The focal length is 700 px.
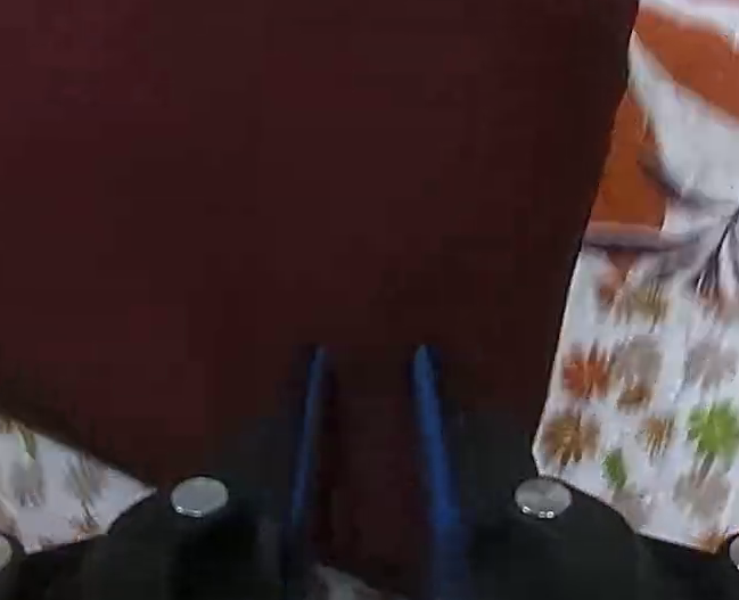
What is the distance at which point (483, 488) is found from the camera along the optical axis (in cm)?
8.7

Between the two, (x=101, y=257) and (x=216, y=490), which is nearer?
(x=216, y=490)

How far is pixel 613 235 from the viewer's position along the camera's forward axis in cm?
16.5

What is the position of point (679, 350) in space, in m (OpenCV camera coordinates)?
(0.072, 0.013, 0.152)

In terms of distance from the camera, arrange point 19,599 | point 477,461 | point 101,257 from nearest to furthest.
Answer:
point 19,599 → point 477,461 → point 101,257

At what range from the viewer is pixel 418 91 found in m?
0.148

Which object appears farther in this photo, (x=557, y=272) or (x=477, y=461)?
(x=557, y=272)

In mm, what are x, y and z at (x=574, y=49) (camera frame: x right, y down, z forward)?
(47, -56, 148)

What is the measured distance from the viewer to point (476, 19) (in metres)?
0.148

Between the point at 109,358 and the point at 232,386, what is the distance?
36mm

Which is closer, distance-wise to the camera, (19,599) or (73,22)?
(19,599)

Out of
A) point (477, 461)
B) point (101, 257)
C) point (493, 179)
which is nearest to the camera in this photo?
point (477, 461)

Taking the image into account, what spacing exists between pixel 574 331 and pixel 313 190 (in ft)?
0.224

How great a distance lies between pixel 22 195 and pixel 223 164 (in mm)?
67

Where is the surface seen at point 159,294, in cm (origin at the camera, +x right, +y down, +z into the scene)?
(-5.0, -0.1, 16.1)

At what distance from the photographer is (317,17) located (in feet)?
0.528

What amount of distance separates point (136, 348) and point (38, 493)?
5.6cm

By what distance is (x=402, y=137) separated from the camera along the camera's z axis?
14.7cm

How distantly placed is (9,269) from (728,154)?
199mm

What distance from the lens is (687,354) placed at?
0.497 feet

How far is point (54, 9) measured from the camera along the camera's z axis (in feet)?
0.633

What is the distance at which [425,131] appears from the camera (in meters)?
0.146
